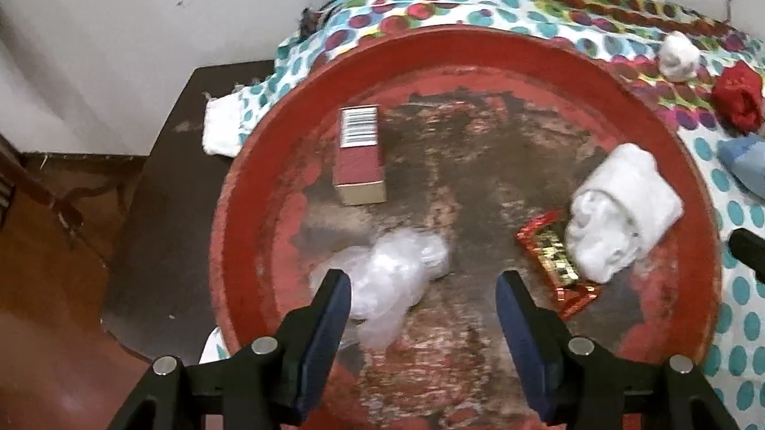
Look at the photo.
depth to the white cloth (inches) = 7.3
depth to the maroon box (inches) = 8.6
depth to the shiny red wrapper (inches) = 7.6
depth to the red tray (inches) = 8.3
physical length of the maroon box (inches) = 2.7
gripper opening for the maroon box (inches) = 1.2
